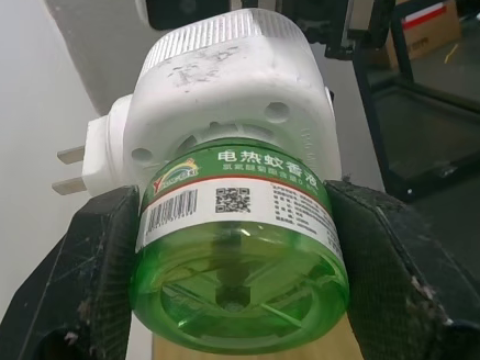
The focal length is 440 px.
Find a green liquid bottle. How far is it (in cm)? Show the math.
Position in the image: (241, 274)
Edge pixels: (137, 246), (338, 246)
Size in the image = 338 − 137 = 201 px
Actual size ≈ 3.6 cm
Distance = focal length × actual size ÷ size in the image = 440 × 3.6 ÷ 201 = 7.9 cm
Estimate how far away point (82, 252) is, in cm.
6.8
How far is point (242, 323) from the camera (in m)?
0.084
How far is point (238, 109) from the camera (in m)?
0.099
